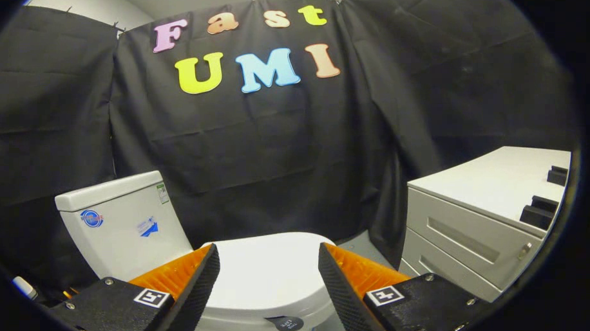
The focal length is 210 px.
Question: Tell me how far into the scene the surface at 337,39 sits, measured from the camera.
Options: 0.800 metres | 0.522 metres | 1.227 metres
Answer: 1.227 metres

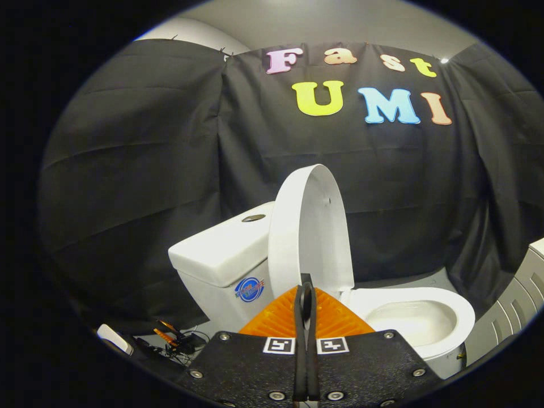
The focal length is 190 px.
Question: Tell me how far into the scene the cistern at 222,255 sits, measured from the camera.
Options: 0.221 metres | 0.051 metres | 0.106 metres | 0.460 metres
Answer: 0.221 metres

